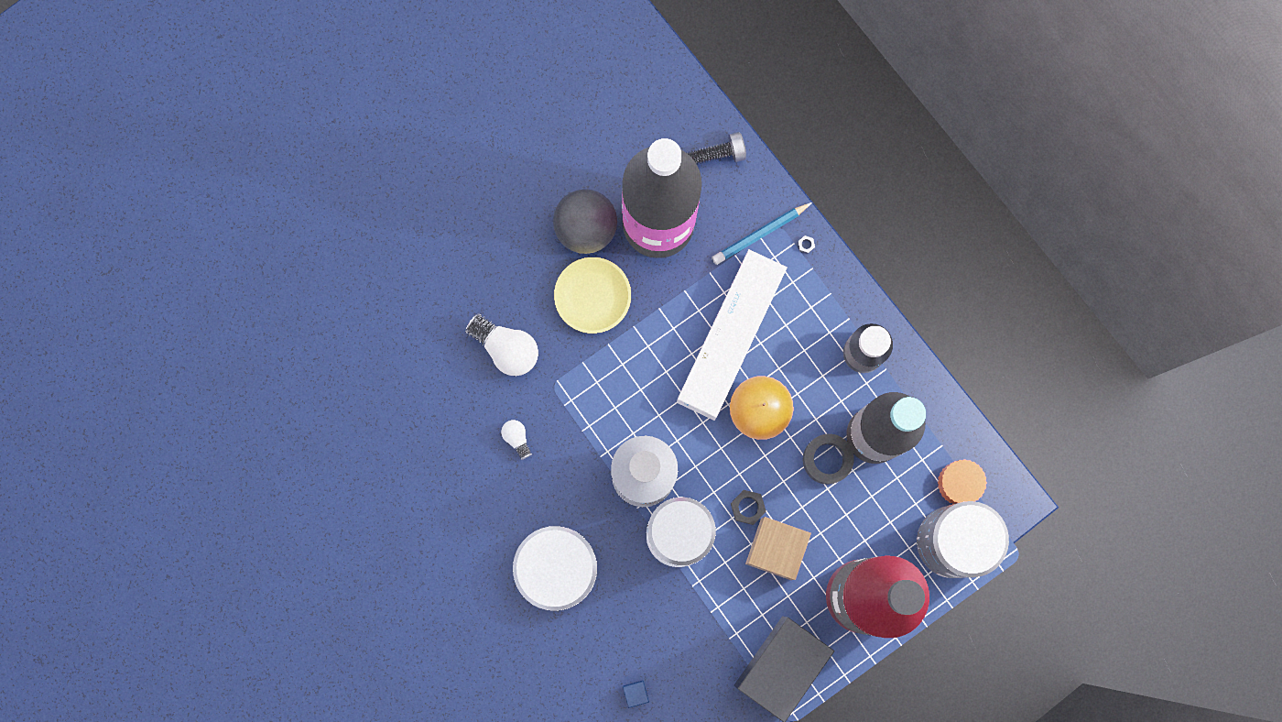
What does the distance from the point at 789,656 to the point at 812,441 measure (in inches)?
8.84

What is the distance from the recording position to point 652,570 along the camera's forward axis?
1878mm

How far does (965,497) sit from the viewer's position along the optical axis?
73.33 inches

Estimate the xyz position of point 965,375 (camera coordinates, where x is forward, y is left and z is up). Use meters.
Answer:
(2.555, -0.455, -0.020)

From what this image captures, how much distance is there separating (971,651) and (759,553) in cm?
78.3

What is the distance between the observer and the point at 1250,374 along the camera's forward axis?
255.9 centimetres

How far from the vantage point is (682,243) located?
6.178 ft

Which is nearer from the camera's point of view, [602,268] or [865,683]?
[602,268]

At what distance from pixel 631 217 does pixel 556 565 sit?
361mm

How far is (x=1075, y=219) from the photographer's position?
2379mm

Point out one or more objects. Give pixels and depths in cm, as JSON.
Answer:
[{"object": "bulb", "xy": [516, 437], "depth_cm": 187.2}, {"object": "box", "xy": [731, 334], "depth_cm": 187.1}]

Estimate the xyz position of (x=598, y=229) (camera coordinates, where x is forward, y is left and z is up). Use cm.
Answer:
(186.1, 4.3, 13.4)

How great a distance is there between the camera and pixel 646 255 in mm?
1913

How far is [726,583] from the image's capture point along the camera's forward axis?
1.876 m

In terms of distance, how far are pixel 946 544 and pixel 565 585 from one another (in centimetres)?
38.3

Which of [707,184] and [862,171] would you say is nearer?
[707,184]

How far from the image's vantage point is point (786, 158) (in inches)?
102.04
